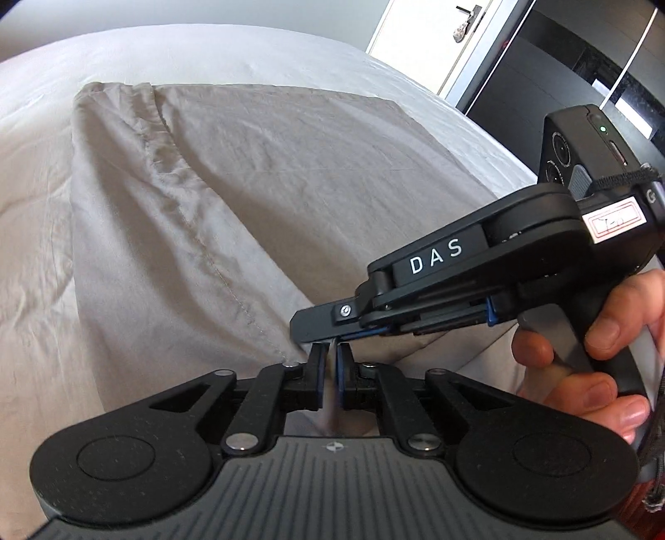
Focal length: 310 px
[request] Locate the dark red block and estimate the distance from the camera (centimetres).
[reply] not in the image
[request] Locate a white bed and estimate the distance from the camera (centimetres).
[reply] (249, 58), 61.2cm
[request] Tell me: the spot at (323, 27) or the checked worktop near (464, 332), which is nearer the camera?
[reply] no checked worktop visible
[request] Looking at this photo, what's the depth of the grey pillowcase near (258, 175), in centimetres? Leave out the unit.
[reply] 33.7
